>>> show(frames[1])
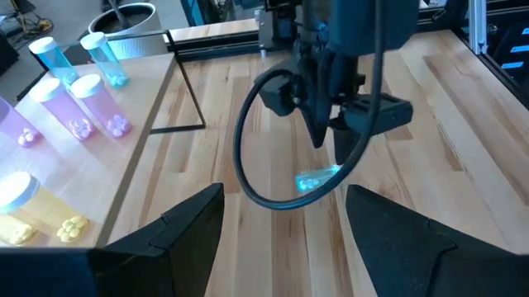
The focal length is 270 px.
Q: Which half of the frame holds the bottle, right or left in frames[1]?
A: Left.
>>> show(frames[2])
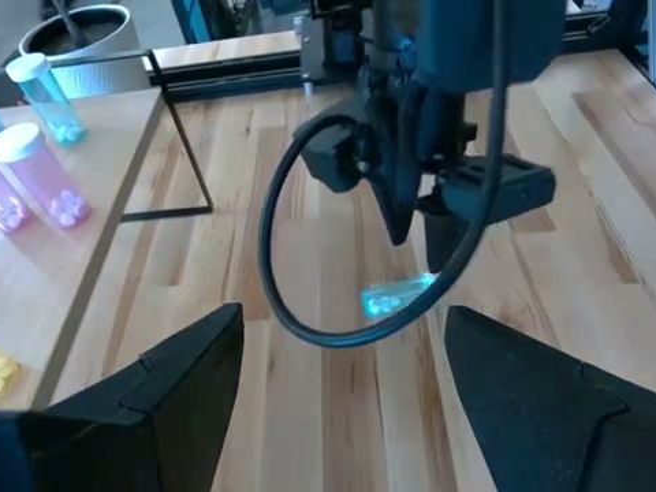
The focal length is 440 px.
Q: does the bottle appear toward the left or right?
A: Left.
